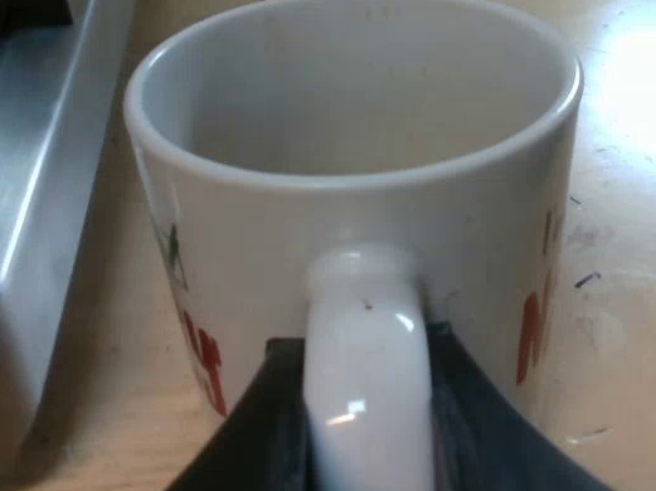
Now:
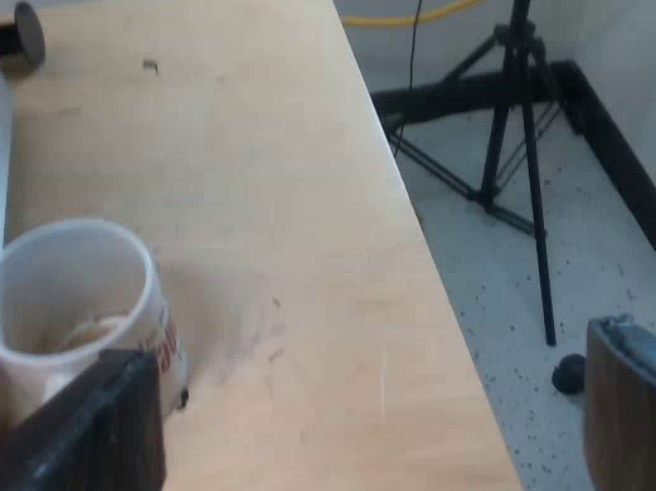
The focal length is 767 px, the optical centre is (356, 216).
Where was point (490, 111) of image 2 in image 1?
hidden
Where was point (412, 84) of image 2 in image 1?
hidden
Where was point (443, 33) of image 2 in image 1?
hidden
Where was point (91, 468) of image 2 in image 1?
on the gripper
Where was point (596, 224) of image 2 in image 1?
out of view
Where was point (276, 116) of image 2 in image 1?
out of view
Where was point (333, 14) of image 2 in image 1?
out of view
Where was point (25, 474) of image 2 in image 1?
on the gripper
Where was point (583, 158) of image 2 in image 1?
out of view
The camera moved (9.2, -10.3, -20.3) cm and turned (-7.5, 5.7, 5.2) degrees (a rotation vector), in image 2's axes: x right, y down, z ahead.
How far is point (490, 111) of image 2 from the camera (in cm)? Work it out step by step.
Match in image 1: hidden, so can't triangulate
Depth ≈ 161.9 cm
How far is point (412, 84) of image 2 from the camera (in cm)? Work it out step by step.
Match in image 1: hidden, so can't triangulate
Depth ≈ 152.5 cm
